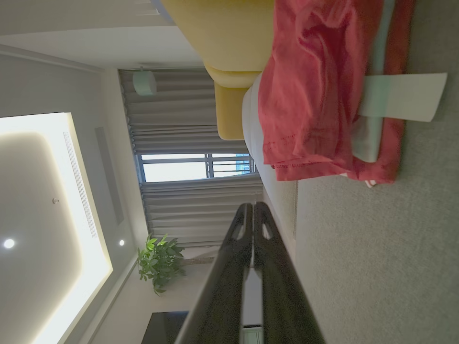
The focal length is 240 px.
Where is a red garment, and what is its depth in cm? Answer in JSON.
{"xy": [311, 89], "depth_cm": 15.0}
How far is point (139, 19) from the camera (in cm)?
150.3
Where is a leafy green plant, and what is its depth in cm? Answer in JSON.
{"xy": [160, 257], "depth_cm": 339.2}
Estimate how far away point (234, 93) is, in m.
2.619
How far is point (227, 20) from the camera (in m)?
0.545
